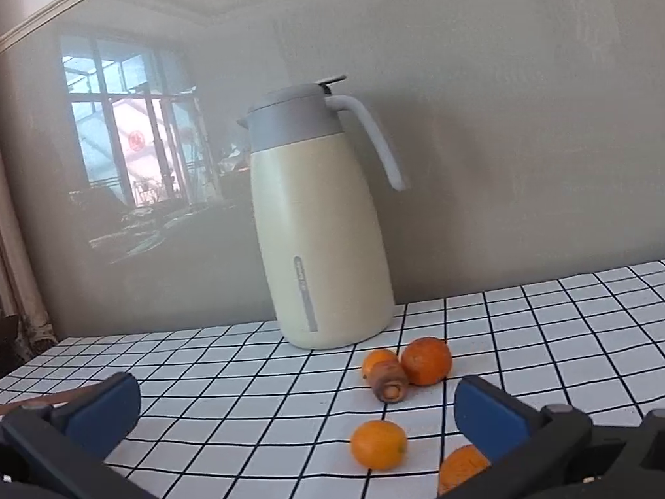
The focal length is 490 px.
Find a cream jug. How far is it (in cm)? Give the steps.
Location: (324, 238)
Edges: (311, 84), (351, 344)
Span in the image = sqrt((351 - 311)**2 + (344 - 84)**2) = 263 px
True span ~ 27.1 cm
Depth = focal length * true span / span in the image = 490 * 27.1 / 263 = 50.5 cm
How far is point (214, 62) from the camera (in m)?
0.613
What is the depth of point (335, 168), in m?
0.482
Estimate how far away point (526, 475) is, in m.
0.065
